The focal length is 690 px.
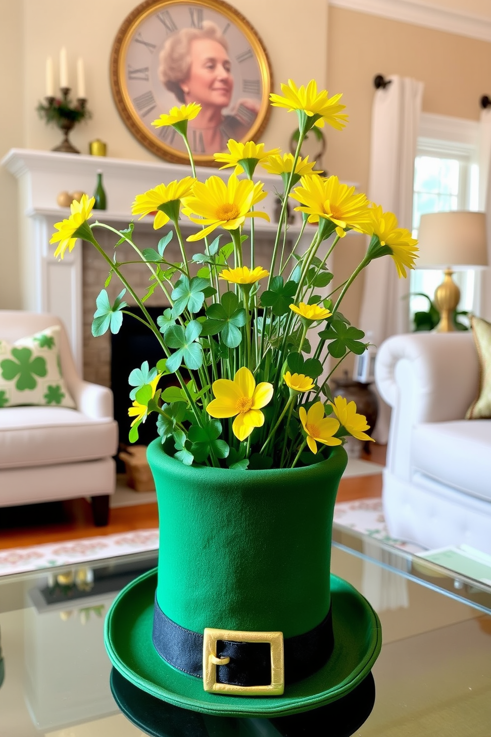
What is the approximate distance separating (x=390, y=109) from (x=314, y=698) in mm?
4573

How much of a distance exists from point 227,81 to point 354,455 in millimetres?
2419

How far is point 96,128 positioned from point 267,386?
142 inches

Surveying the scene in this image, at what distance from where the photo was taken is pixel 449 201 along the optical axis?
5.37 metres

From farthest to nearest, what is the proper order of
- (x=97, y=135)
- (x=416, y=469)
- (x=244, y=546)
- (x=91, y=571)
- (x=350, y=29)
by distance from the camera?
(x=350, y=29) > (x=97, y=135) > (x=416, y=469) > (x=91, y=571) > (x=244, y=546)

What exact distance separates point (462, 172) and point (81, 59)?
9.99 feet

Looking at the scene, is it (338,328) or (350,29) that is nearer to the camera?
(338,328)

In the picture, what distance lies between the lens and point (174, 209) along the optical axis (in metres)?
0.72

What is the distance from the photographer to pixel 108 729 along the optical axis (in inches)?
32.4

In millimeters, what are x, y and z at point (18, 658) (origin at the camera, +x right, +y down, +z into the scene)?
(-335, 427, 1016)

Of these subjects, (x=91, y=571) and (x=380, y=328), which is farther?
(x=380, y=328)

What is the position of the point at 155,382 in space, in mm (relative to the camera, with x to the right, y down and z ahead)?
(-100, 15, 766)

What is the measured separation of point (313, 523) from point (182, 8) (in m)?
4.04

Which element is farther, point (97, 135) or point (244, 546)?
point (97, 135)

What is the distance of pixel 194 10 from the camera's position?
13.4 feet

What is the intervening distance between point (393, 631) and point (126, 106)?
3.56 metres

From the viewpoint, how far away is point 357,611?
3.39 feet

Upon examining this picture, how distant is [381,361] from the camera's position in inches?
111

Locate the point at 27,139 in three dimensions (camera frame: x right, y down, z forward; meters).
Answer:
(-1.19, -1.25, 3.77)

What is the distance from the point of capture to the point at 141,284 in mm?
3951

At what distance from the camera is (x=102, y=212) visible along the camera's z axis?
3652 millimetres

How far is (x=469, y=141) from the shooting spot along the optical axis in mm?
5270

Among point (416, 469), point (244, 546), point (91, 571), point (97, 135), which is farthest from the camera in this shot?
point (97, 135)
